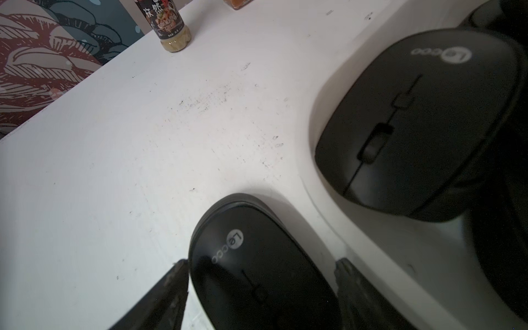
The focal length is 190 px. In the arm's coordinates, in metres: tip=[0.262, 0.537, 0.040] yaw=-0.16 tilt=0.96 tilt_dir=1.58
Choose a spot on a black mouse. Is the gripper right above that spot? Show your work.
Black mouse: pixel (257, 271)
Going straight down, the gripper lands at: (263, 268)
Error right in the picture ~ -0.002 m
Error up in the picture ~ -0.001 m
Picture right, in the arm's axes = (cos(yaw), sin(yaw)) = (cos(-0.16), sin(-0.16)) = (0.987, -0.159)
Picture up, in the arm's axes = (-sin(yaw), cos(yaw)) = (0.159, 0.987)
Move = error right * picture right + error up * picture up = -0.002 * (0.987, -0.159) + (-0.001) * (0.159, 0.987) = (-0.002, -0.001) m
New position = tip + move = (0.262, 0.537) + (-0.002, -0.001) = (0.260, 0.536) m
Length of the move = sqrt((-0.002)**2 + (-0.001)**2) = 0.002 m
Lined up (within 0.02 m)? 0.002 < 0.02, so yes
